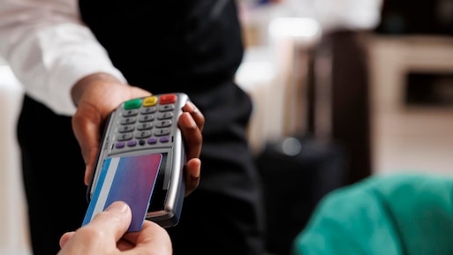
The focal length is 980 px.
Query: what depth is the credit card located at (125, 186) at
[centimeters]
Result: Approx. 85 cm.
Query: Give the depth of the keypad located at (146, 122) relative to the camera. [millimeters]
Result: Approx. 926 mm.
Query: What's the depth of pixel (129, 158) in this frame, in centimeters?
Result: Approx. 89 cm.
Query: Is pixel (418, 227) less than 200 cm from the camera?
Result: Yep.
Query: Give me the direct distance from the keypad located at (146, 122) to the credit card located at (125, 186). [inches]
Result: Approx. 4 in.
